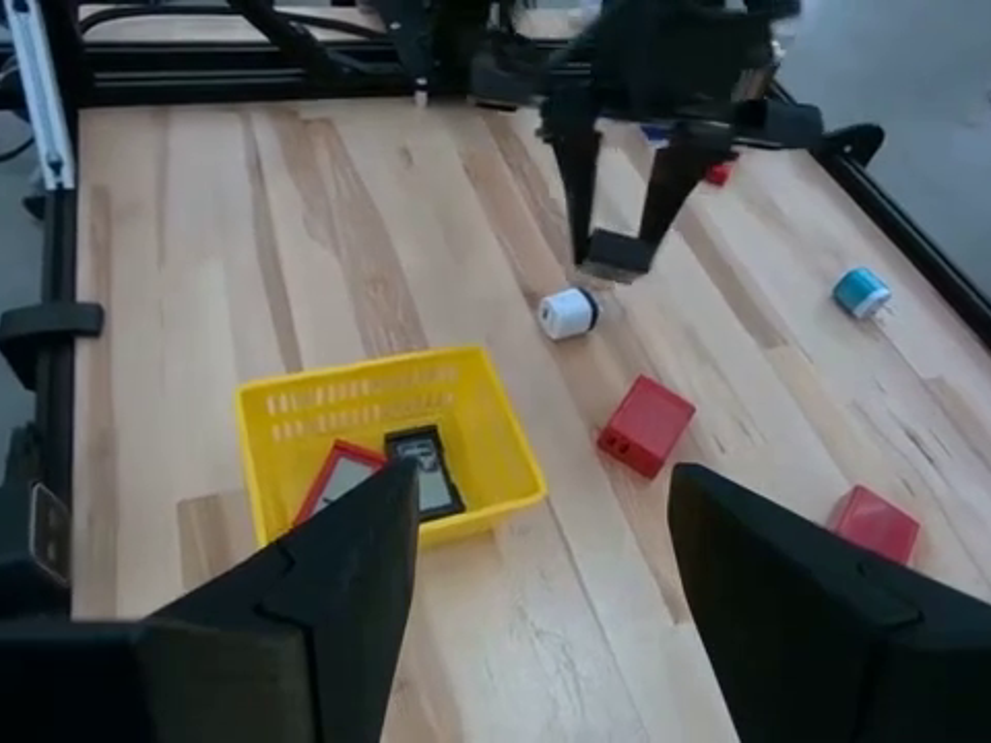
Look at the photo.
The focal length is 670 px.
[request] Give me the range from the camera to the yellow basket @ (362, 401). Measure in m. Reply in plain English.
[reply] The range from the camera to the yellow basket @ (362, 401) is 0.419 m.
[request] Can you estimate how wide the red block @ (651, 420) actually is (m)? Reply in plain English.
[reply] Measured across, the red block @ (651, 420) comes to 0.043 m.
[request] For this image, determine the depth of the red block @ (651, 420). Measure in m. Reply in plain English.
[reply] The z-distance from the camera to the red block @ (651, 420) is 0.446 m.
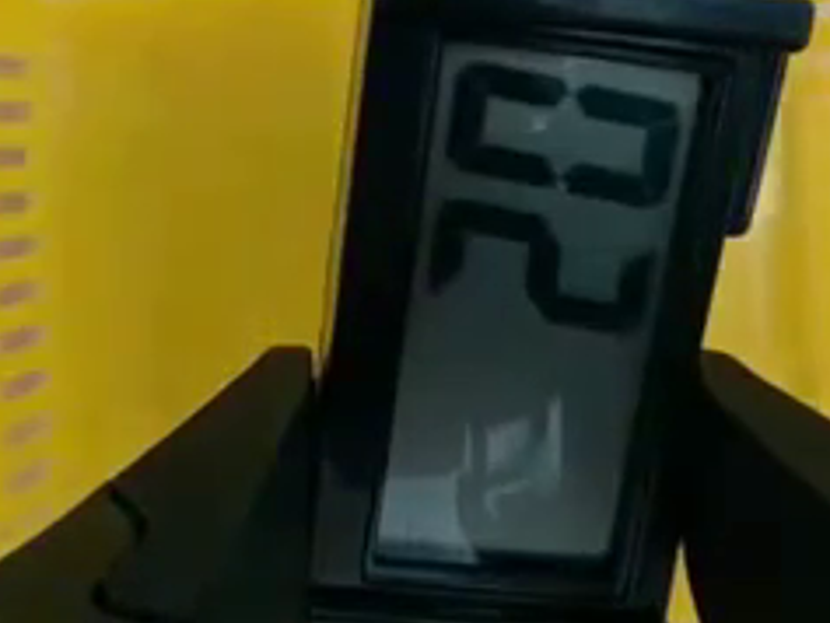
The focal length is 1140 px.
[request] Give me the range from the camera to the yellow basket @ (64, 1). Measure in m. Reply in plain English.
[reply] The range from the camera to the yellow basket @ (64, 1) is 0.173 m.
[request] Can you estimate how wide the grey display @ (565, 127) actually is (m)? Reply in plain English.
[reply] Measured across, the grey display @ (565, 127) comes to 0.020 m.
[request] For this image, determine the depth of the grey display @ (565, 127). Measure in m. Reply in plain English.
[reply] The z-distance from the camera to the grey display @ (565, 127) is 0.089 m.
